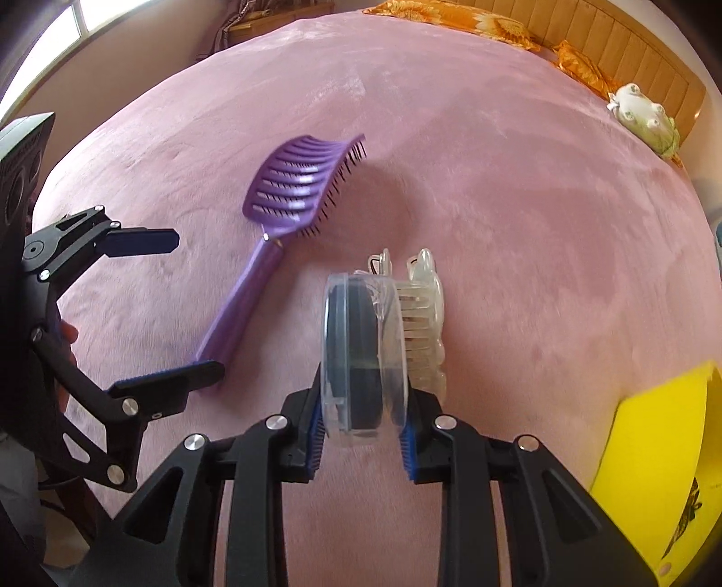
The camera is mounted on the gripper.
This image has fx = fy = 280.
Find the depth of the point at (234,244). Answer in a sentence. That's 200 mm.
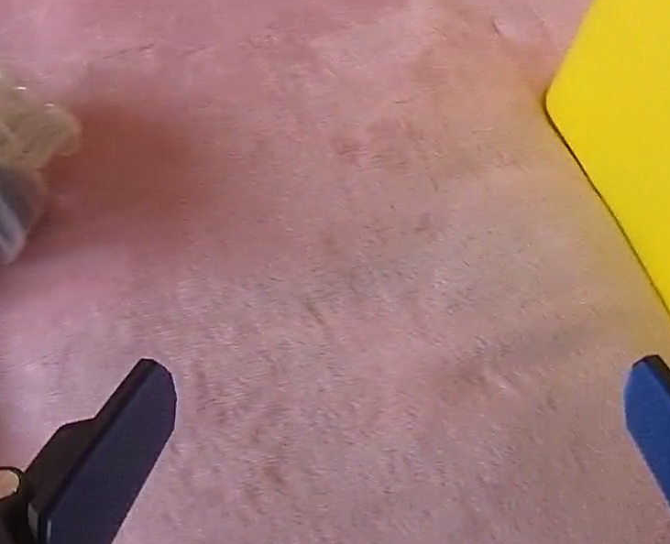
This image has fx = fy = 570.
Find the depth of the point at (5,457). Answer in a sentence. That's 160 mm.
